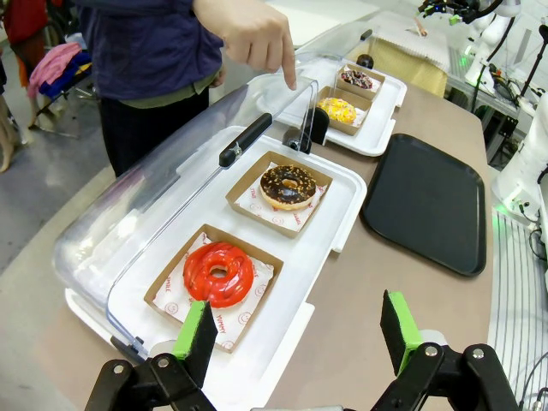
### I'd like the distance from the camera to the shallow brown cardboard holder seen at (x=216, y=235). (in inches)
17.2 in

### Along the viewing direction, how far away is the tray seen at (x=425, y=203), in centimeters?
56.6 cm

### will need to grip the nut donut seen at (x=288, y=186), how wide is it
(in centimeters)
9.2 cm

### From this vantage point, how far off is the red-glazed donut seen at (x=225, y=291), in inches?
14.6 in

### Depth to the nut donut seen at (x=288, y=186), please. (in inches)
20.3 in

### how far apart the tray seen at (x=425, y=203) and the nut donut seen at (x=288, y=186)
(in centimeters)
28.1 cm

